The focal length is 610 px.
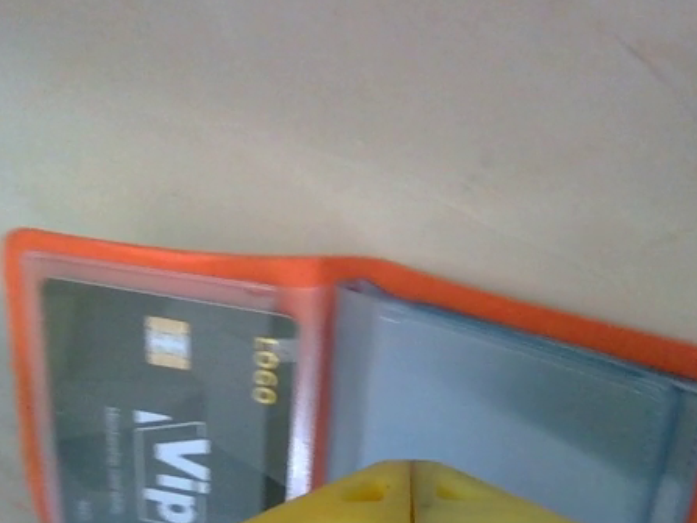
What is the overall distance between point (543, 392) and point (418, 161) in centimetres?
4.8

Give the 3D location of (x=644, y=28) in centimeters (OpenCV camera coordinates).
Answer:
(4.4, -3.5, 8.8)

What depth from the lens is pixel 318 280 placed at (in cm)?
13.2

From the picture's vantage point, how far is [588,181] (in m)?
0.097

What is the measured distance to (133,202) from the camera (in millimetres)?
166

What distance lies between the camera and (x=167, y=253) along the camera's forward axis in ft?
0.522

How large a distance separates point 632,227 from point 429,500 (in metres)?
0.053

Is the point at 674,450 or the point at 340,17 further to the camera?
the point at 340,17

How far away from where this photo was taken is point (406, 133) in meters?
0.115

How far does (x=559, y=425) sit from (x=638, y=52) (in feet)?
0.210

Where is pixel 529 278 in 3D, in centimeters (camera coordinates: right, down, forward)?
(3.2, 0.3, 10.7)

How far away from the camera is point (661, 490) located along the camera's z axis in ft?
0.327

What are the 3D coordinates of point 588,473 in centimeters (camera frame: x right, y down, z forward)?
(4.3, 3.8, 10.6)

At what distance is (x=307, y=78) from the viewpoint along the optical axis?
0.410 ft

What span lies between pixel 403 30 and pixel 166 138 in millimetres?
70

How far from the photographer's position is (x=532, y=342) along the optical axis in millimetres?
107

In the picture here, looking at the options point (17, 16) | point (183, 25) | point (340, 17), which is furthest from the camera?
point (17, 16)

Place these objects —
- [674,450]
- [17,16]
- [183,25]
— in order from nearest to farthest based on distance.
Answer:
1. [674,450]
2. [183,25]
3. [17,16]

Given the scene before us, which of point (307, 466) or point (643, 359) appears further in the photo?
point (307, 466)

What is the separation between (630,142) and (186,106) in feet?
0.326

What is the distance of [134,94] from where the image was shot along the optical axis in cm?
15.6

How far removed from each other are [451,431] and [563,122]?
0.206 ft

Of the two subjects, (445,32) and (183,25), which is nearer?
(445,32)
